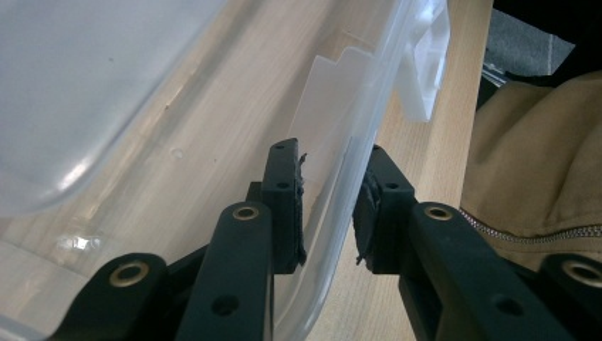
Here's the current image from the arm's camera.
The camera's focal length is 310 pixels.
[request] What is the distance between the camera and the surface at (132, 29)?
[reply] Approximately 7.7 inches.
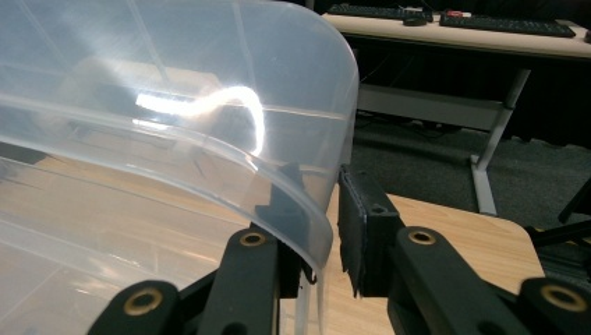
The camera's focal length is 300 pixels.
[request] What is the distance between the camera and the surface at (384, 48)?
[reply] Approximately 42.5 inches.
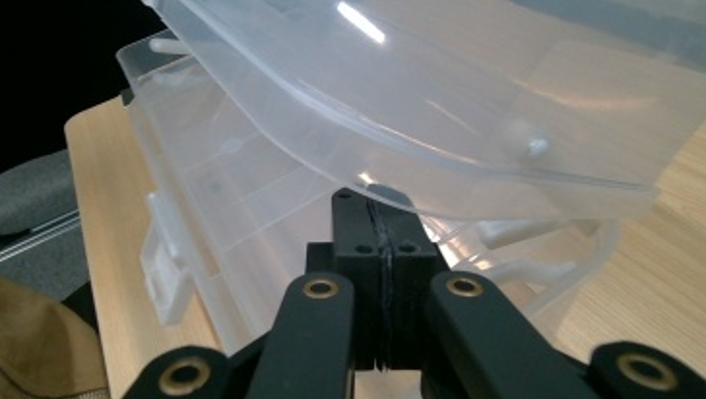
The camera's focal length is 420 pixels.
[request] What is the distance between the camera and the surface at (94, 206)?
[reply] Approximately 16.3 inches.
